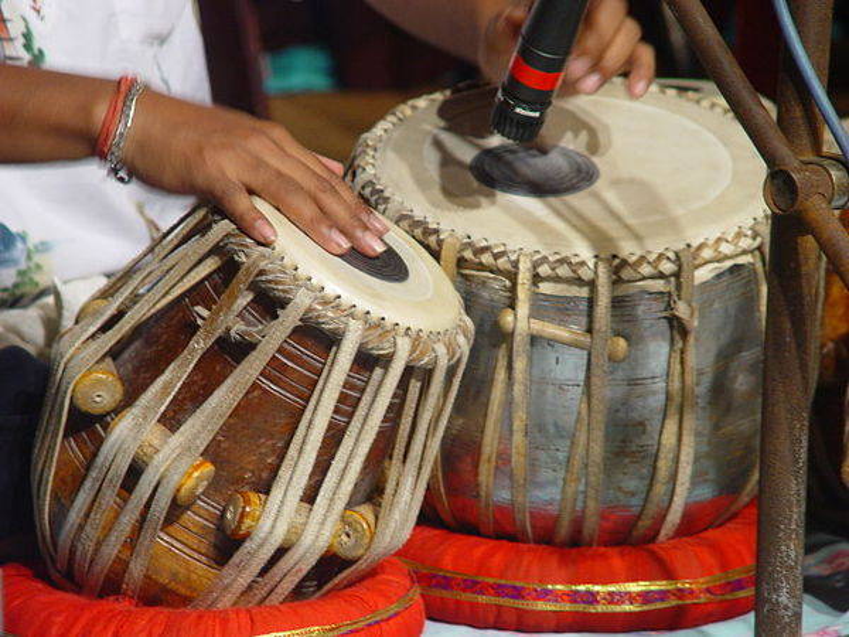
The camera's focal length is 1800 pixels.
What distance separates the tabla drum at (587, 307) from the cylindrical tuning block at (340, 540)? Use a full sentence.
As the crow flies, the tabla drum at (587, 307) to the cylindrical tuning block at (340, 540) is 205 millimeters.
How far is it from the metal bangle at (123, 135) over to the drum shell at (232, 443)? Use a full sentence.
In the real scene, the metal bangle at (123, 135) and the drum shell at (232, 443) are separated by 183 millimeters, point to point.
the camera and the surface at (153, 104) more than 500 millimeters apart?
Yes.
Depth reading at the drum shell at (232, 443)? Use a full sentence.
The drum shell at (232, 443) sits 1007 millimeters from the camera.
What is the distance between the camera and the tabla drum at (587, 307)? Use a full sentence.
From where the picture was taken, the tabla drum at (587, 307) is about 1087 millimeters away.
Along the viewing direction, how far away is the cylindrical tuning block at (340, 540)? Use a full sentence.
The cylindrical tuning block at (340, 540) sits 1039 millimeters from the camera.
